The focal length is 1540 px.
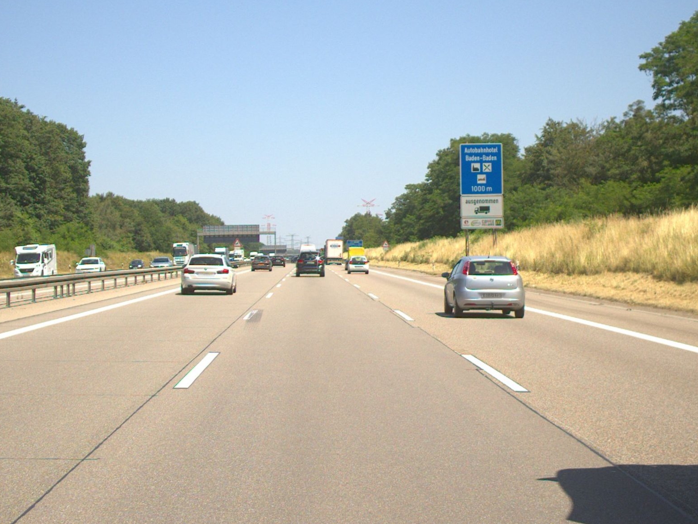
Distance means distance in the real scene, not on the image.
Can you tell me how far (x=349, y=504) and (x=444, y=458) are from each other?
2160 mm

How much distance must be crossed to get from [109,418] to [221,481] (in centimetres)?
410

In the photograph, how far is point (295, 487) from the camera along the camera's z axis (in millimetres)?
10097

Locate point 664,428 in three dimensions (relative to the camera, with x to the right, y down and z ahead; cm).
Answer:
(280, 147, 1372)

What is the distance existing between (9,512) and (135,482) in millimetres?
1321

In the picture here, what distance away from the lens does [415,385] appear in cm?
1783

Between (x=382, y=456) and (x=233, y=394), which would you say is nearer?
(x=382, y=456)

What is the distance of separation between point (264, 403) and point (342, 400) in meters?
0.89

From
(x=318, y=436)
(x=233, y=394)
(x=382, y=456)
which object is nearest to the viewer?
(x=382, y=456)

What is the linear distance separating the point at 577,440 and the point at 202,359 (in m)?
9.74

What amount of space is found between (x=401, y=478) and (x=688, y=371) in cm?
1082

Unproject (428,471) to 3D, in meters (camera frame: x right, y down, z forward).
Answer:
(0.56, 1.47, 10.90)

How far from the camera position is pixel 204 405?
600 inches

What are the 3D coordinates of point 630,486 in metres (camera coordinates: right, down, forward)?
(1.87, 1.48, 10.26)

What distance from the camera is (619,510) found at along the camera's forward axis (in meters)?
9.16

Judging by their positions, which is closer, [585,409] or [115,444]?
[115,444]

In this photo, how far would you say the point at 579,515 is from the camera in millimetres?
9036

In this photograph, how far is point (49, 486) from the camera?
9.99m

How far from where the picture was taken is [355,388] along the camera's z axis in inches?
684

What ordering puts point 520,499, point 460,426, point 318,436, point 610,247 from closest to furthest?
point 520,499 < point 318,436 < point 460,426 < point 610,247

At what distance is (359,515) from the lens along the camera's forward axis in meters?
8.99

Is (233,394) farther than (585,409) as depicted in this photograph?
Yes

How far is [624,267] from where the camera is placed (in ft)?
203
